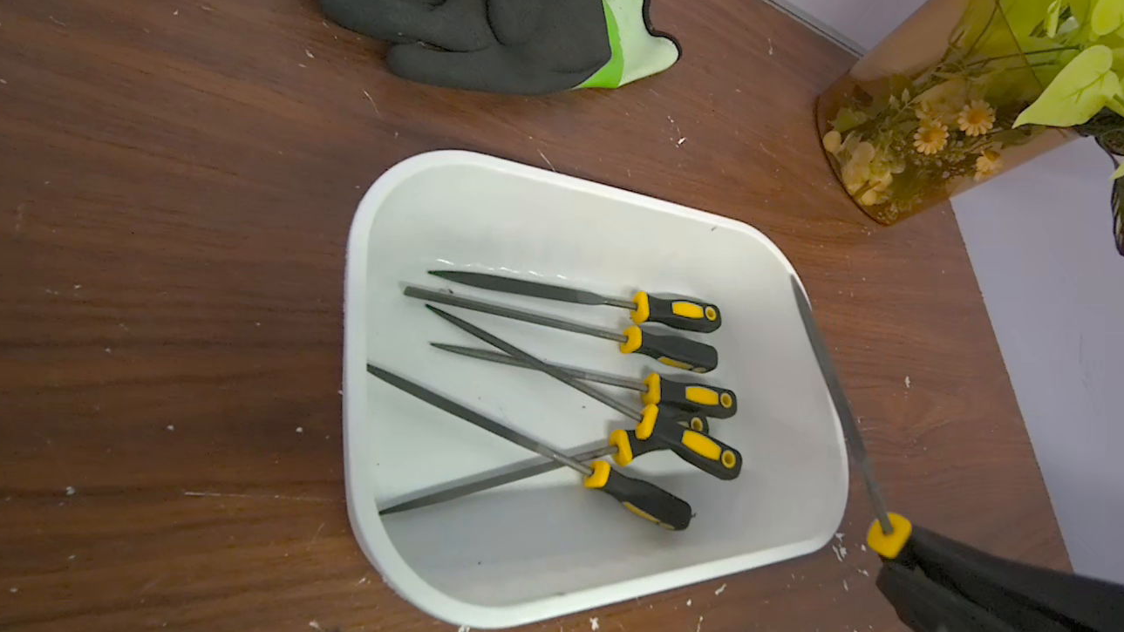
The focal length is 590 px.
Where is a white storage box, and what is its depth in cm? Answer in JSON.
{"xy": [534, 550], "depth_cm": 26.1}
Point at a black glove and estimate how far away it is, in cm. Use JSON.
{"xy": [493, 16], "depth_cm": 32.9}
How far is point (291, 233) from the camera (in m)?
0.246
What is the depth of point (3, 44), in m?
0.210
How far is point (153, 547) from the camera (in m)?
0.190
